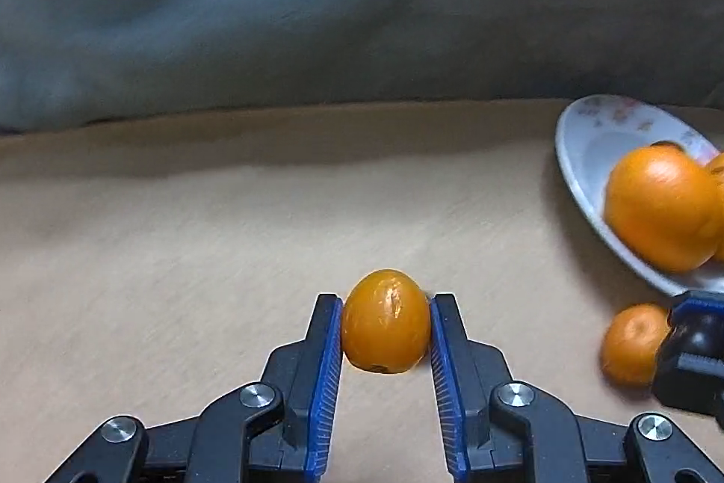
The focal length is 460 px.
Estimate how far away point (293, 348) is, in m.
0.098
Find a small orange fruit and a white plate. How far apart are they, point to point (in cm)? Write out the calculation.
Small orange fruit: at (385, 318), depth ≈ 11.0 cm
White plate: at (601, 129), depth ≈ 29.3 cm
Offset in the image plane ≈ 16.6 cm
Depth offset = 29.3 - 11.0 = 18.3 cm
Straight-line distance = √(offset in the image plane² + depth offset²) = √(16.6² + 18.3²) = 24.7 cm
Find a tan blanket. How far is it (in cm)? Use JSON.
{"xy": [7, 294], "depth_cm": 15.4}
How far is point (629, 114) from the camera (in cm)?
30.5
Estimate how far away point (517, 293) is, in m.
0.213
